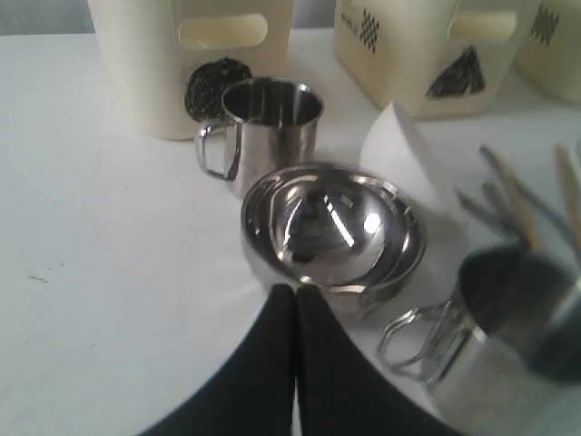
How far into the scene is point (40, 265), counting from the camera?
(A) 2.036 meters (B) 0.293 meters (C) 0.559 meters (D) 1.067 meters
B
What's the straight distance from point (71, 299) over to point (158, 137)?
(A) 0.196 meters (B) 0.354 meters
A
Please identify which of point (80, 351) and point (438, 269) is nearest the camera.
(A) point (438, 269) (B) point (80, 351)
B
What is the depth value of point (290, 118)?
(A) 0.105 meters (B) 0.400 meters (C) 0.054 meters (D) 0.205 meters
B
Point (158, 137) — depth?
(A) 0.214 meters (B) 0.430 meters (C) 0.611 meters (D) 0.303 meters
B
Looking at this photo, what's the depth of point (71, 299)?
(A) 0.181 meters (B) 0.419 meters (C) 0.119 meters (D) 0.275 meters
D
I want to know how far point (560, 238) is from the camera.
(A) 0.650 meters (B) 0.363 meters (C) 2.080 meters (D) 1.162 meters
B
